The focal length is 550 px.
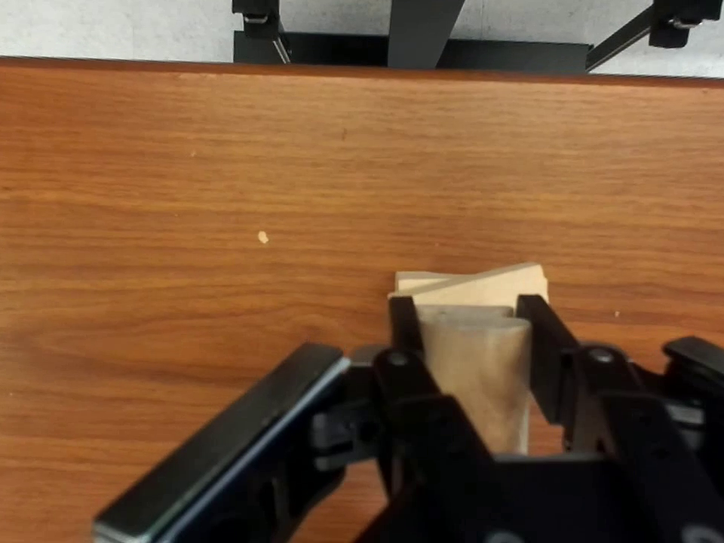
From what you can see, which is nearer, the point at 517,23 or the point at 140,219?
the point at 140,219

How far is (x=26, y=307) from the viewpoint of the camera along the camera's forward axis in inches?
10.97

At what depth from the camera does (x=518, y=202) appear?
0.854ft

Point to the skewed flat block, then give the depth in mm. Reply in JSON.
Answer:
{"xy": [501, 284], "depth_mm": 217}

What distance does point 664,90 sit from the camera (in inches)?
9.89

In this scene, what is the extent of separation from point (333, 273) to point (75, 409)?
0.487ft

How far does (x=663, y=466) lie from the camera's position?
0.084 m

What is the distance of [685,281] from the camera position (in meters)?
0.266

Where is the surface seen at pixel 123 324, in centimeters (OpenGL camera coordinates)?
(-11.7, -2.6, -27.7)

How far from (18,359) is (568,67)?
920mm

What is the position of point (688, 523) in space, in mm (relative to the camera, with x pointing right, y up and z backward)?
(43, -33, -71)

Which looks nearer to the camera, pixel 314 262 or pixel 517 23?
pixel 314 262

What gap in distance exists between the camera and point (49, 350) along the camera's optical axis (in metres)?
0.281

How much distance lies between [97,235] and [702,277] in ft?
0.966

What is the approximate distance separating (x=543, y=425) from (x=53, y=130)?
0.278m

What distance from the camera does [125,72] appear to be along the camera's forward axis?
0.845 ft

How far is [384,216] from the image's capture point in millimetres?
263

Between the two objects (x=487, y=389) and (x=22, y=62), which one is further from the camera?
(x=22, y=62)
